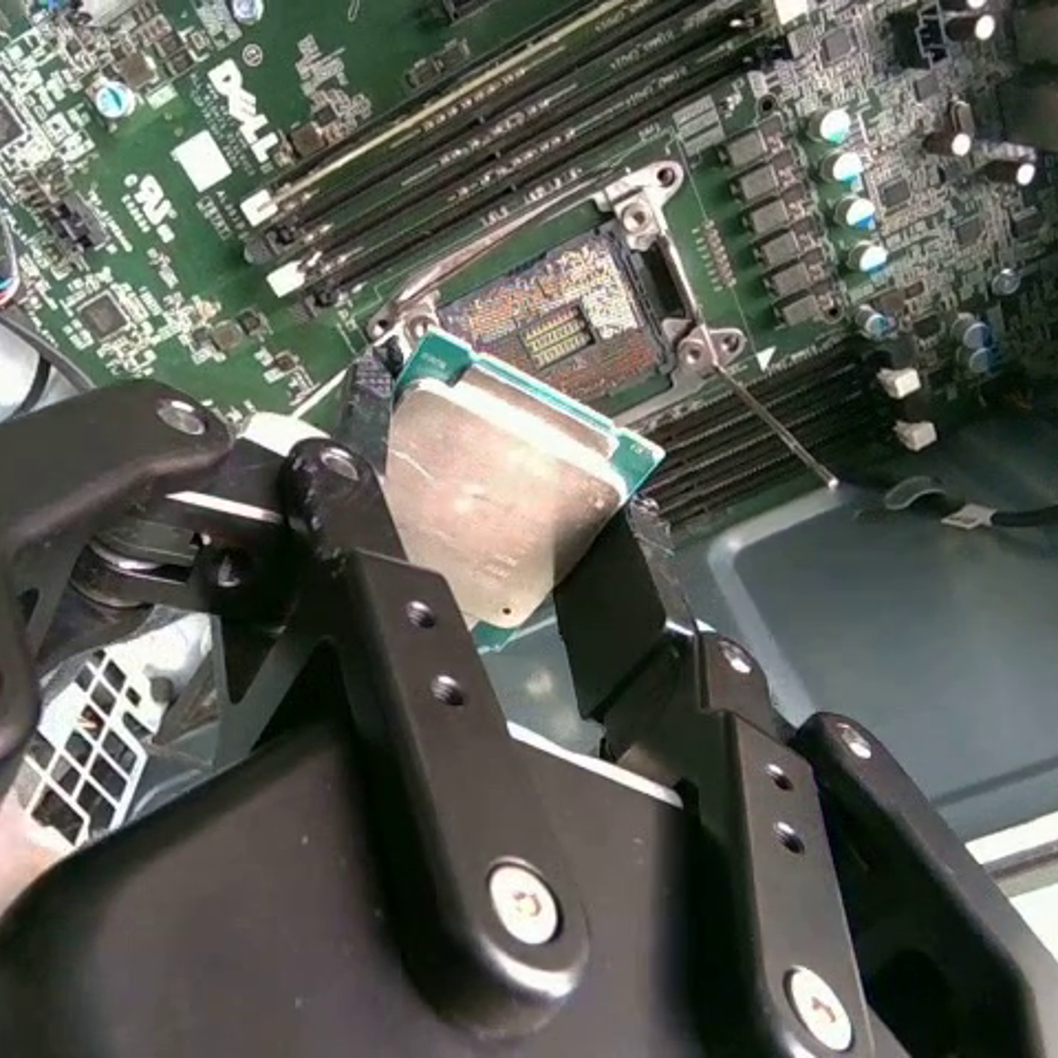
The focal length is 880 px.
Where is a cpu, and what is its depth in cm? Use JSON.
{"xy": [514, 497], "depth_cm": 14.4}
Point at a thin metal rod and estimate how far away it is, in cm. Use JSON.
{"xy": [768, 422], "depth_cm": 27.0}
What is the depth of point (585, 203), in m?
0.253
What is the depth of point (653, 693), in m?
0.118
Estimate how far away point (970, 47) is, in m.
0.235
